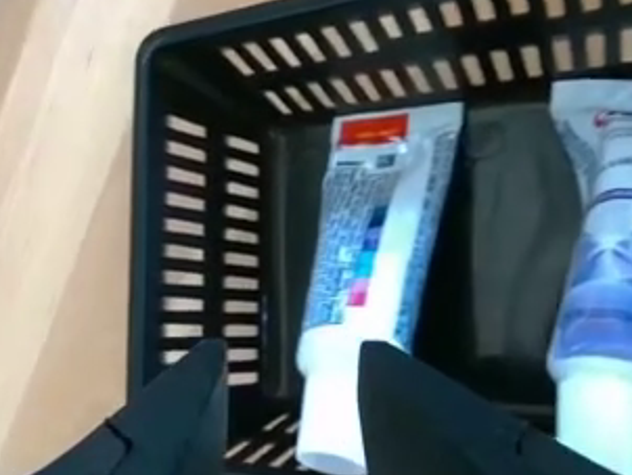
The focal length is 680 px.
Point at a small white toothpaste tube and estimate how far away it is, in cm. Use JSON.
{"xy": [392, 157], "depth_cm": 18.1}
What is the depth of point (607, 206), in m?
0.14
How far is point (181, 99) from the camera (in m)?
0.18
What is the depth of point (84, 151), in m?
0.25
